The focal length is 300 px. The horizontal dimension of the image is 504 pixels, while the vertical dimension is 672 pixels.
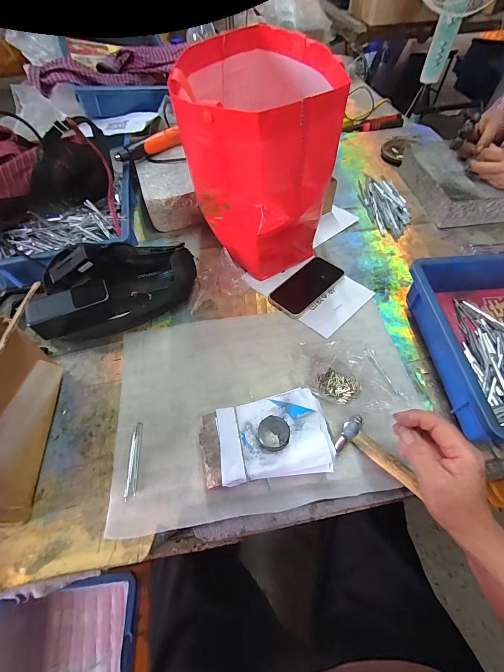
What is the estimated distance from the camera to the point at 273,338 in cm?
49.3

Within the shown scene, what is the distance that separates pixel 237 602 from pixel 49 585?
22.4 cm

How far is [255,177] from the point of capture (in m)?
0.40

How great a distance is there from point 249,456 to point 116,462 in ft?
0.61

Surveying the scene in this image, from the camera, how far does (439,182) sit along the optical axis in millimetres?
614

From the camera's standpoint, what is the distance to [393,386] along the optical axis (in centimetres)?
43.8

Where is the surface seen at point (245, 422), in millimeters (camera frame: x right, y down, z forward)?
(-8, 112, 384)

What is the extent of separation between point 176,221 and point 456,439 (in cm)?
60.7

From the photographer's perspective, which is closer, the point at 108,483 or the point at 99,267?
the point at 108,483

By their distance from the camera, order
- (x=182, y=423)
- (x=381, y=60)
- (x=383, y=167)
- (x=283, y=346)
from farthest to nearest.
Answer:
(x=381, y=60), (x=383, y=167), (x=283, y=346), (x=182, y=423)

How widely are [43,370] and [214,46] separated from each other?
49.9cm

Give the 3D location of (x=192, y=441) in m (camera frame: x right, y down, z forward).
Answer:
(-0.084, 0.148, 0.415)

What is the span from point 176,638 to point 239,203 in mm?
573

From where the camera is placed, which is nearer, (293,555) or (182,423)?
(182,423)

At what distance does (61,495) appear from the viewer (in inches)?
15.13

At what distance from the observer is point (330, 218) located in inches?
25.79

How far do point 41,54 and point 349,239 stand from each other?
38.59 inches

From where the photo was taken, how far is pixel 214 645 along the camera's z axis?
1.121 ft

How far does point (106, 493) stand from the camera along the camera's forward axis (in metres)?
0.38

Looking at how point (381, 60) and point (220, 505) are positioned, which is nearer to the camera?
point (220, 505)

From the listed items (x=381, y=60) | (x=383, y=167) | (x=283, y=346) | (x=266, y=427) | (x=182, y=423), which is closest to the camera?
(x=266, y=427)

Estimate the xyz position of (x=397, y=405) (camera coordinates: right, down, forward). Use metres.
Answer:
(0.203, 0.097, 0.413)

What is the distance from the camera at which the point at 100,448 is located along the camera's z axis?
1.365 feet
